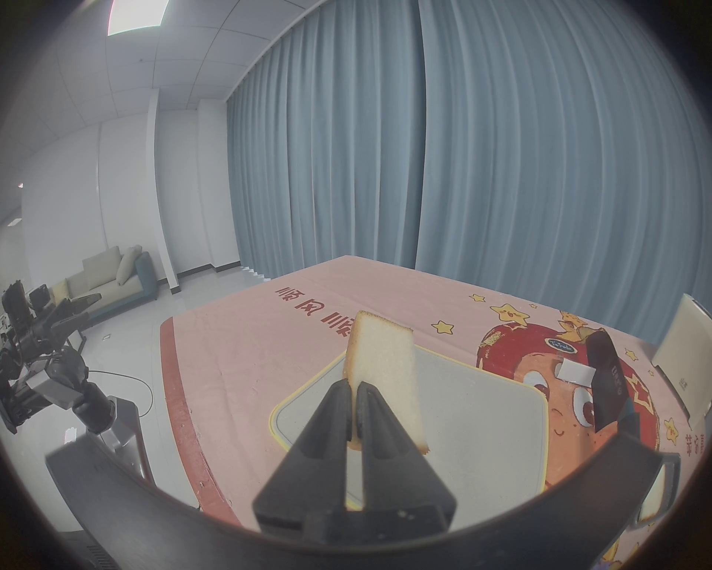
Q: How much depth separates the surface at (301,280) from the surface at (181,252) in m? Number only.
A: 2.016
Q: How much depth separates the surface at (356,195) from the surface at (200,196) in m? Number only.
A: 1.174
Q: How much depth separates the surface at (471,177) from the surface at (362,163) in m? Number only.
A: 0.347
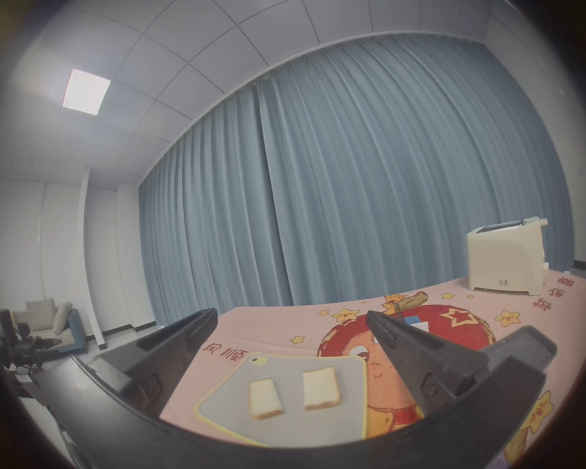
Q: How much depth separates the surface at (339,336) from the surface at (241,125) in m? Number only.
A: 1.023
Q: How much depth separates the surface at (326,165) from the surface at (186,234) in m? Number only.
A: 0.616
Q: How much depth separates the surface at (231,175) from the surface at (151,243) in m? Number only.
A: 0.727
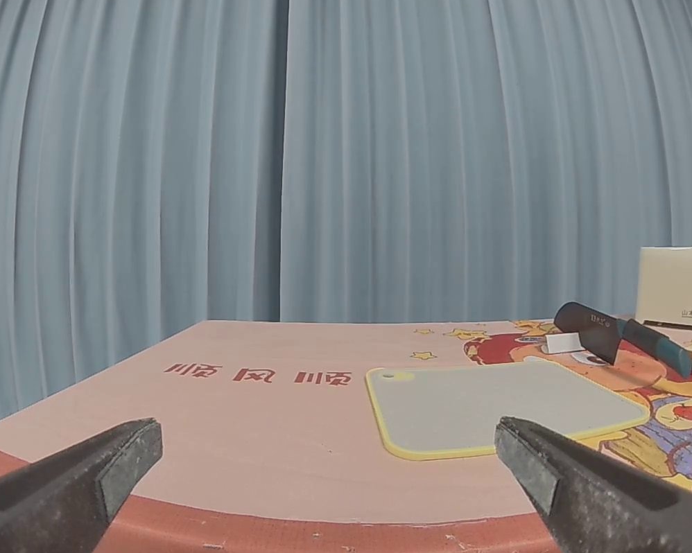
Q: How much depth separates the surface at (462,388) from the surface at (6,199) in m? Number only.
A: 0.803
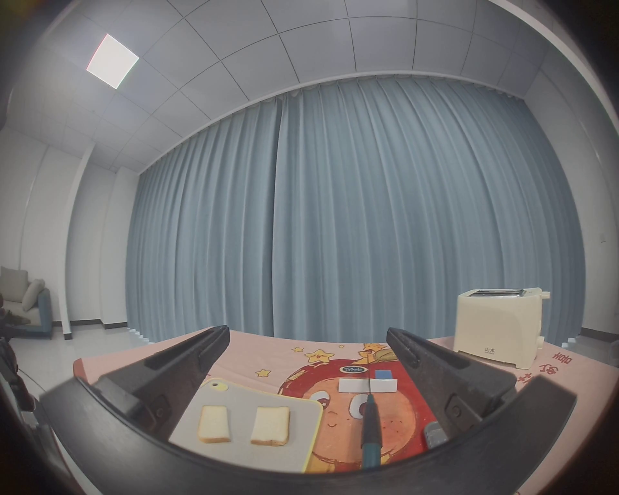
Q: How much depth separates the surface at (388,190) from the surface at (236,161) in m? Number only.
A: 0.408
